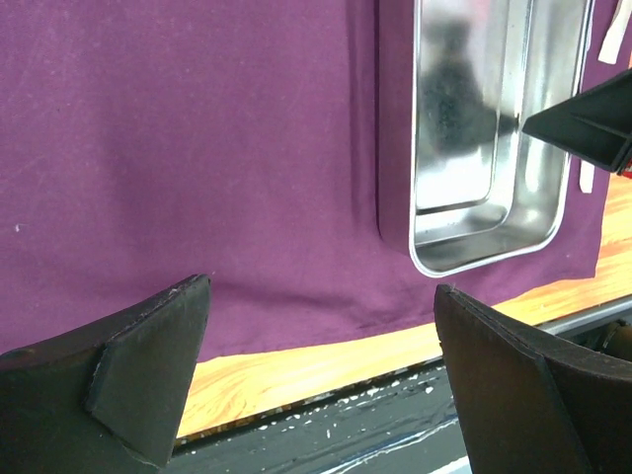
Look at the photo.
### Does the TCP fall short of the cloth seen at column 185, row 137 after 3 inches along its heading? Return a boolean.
True

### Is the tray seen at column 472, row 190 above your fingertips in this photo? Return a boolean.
True.

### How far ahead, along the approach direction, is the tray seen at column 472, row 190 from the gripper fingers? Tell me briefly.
6.3 inches ahead.

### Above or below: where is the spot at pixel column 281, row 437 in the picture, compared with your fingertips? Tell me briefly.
In the picture, the spot at pixel column 281, row 437 is below the fingertips.

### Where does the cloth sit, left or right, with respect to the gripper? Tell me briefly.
Left, that's it.

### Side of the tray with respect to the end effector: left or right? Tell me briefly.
Easy: right.

